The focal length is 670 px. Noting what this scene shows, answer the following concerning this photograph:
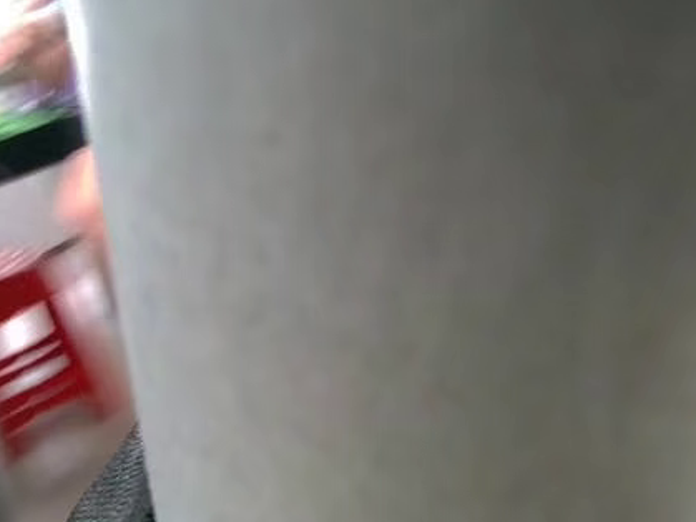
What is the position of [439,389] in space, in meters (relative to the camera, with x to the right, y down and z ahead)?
(0.007, 0.009, 0.049)

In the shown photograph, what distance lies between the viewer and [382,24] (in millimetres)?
41

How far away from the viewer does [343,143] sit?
1.74 inches

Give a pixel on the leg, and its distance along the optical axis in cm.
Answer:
(449, 276), 4.6 cm

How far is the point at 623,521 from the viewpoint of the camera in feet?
0.174

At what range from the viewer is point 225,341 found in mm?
52

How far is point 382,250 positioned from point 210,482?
0.027 m

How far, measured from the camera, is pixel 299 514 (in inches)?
2.17

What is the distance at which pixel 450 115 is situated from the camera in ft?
0.140

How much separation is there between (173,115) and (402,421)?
2.8 centimetres

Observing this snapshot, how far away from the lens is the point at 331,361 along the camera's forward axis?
5.0 cm

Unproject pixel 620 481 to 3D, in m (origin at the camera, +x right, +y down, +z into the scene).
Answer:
(0.021, 0.017, 0.051)

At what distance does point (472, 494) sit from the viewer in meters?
0.052

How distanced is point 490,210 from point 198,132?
21 mm

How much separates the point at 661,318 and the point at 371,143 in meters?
0.023
